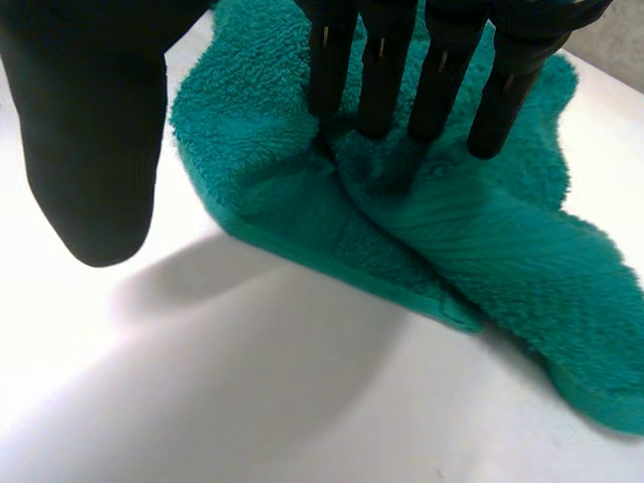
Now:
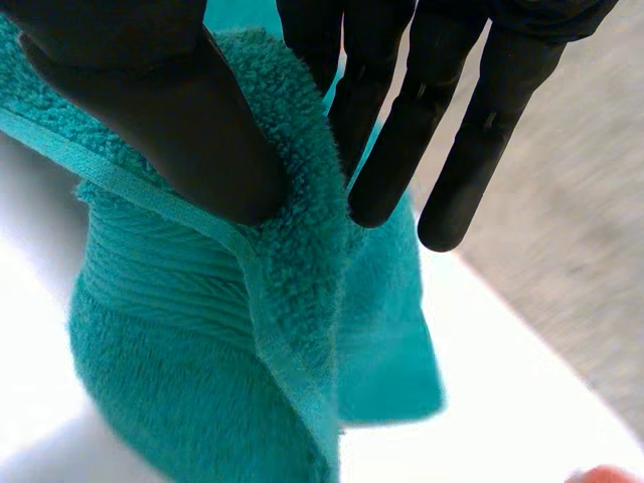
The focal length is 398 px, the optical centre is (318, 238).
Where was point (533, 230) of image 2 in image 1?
out of view
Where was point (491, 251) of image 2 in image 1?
out of view
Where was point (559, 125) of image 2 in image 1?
out of view
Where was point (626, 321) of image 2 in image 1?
out of view
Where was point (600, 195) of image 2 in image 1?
out of view
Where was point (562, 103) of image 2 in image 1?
out of view
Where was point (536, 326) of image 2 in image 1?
out of view
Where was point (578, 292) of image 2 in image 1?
out of view
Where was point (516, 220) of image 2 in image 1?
out of view
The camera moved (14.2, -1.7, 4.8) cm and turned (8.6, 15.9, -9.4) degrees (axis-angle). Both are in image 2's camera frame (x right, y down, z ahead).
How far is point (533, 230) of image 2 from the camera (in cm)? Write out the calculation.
Match in image 1: out of view, so can't triangulate
Estimated depth ≈ 54.1 cm
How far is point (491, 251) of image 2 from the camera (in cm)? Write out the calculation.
Match in image 1: out of view, so can't triangulate
Estimated depth ≈ 57.3 cm
